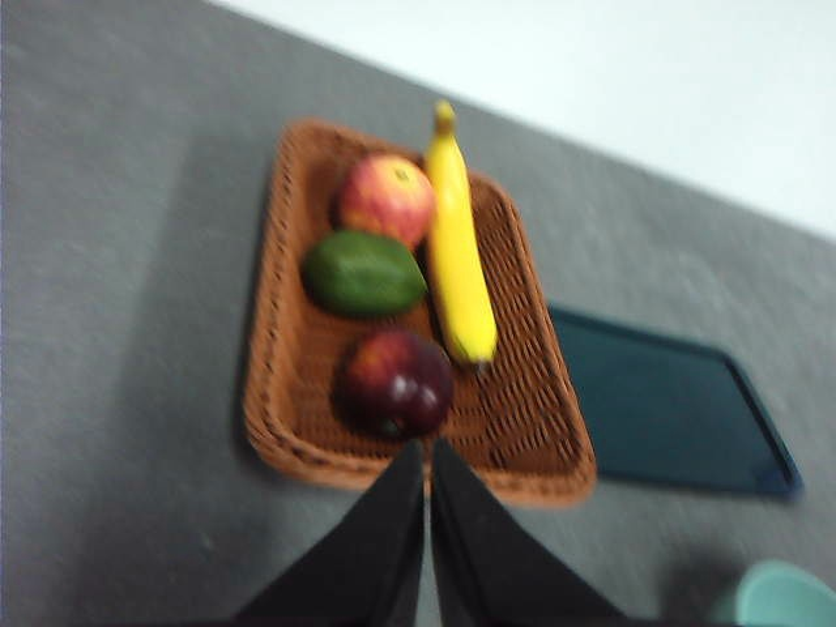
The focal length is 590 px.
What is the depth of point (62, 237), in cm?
35.6
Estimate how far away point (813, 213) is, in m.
0.973
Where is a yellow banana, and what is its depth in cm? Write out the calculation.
Location: (457, 243)
Edges: (428, 239), (474, 231)
Size in pixels = √((474 - 428)² + (239 - 231)²) = 47 px
True size ≈ 3.6 cm
Distance = focal length × true size / size in pixels = 590 × 3.6 / 47 = 45.2 cm
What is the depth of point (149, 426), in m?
0.305
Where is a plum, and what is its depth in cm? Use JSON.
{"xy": [396, 383], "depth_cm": 31.6}
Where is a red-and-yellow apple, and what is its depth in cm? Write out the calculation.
Location: (385, 199)
Edges: (346, 182), (432, 212)
Size in pixels = √((432 - 346)² + (212 - 182)²) = 91 px
True size ≈ 6.3 cm
Distance = focal length × true size / size in pixels = 590 × 6.3 / 91 = 40.8 cm
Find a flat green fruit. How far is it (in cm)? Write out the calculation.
Location: (366, 274)
Edges: (302, 274), (422, 274)
Size in pixels = 422 - 302 = 120 px
True size ≈ 7.7 cm
Distance = focal length × true size / size in pixels = 590 × 7.7 / 120 = 37.9 cm
